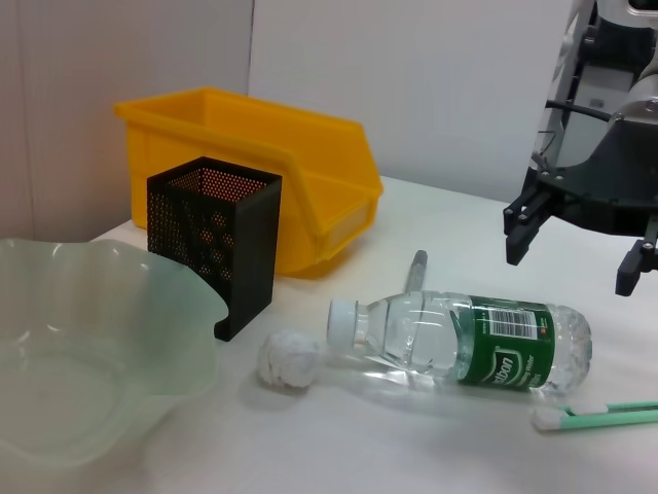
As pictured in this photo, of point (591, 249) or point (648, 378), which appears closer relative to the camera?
point (648, 378)

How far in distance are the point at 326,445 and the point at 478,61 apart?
590mm

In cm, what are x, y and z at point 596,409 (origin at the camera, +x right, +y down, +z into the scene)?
(18.2, 10.6, 41.9)

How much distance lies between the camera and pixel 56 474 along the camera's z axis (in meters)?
0.328

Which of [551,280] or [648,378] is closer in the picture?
[648,378]

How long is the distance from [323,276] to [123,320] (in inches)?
7.60

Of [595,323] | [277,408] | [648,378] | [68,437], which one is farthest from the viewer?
[595,323]

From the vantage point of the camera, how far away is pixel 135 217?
608 millimetres

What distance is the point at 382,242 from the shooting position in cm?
65.0

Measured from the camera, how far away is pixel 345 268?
0.587 meters

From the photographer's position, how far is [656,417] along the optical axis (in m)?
0.423

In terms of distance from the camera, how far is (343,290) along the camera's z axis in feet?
1.788

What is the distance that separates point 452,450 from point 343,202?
0.968 ft

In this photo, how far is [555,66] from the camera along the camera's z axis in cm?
78.8

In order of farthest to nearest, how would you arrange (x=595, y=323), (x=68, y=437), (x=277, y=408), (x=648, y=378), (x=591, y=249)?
(x=591, y=249), (x=595, y=323), (x=648, y=378), (x=277, y=408), (x=68, y=437)

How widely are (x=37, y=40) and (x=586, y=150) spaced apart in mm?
2206

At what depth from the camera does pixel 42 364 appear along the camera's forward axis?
0.407m

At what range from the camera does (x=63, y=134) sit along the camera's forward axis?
0.562m

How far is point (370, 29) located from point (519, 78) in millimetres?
199

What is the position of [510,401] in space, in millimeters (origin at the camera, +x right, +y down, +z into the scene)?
(128, 104, 430)

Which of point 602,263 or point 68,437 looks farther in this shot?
point 602,263

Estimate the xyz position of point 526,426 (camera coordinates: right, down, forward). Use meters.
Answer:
(0.132, 0.115, 0.408)

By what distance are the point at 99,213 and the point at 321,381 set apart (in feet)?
1.094
